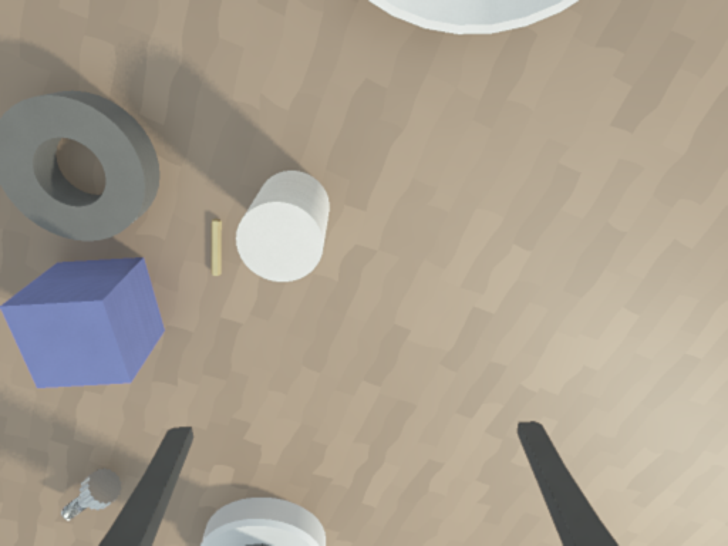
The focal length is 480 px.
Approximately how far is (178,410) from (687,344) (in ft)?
1.03

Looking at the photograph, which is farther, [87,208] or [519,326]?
[519,326]

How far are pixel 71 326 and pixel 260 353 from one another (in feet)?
0.33

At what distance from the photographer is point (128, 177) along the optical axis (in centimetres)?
22.1

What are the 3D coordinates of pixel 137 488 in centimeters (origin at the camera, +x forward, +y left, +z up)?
(12.1, 5.7, -5.4)

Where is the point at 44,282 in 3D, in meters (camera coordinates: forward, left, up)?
(0.238, 0.158, -0.005)

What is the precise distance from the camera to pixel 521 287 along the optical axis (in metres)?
0.27

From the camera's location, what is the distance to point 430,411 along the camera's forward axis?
310 mm

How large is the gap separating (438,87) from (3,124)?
0.633ft

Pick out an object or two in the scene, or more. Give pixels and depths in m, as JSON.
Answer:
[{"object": "bolt", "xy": [94, 492], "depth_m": 0.312}, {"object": "cube", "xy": [86, 322], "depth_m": 0.222}, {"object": "cylinder", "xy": [285, 228], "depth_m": 0.200}]

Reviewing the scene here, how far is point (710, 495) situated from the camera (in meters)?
0.35

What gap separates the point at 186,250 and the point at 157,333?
0.05 meters

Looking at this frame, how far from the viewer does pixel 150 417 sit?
0.31m

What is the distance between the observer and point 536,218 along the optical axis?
252 mm

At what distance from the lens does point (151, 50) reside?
0.21 m

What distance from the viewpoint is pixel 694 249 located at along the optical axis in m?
0.26

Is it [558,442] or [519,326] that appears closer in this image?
[519,326]
